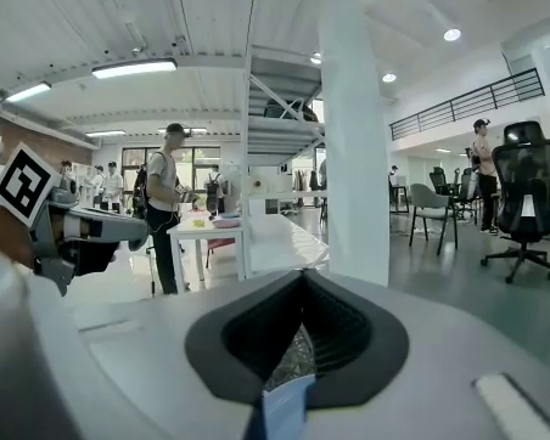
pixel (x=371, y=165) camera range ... 30.2 inches
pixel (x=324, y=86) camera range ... 32.6 inches
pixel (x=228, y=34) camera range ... 58.6 inches
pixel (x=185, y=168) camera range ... 193.3 inches
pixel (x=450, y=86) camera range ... 116.2 inches
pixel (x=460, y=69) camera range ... 95.5 inches
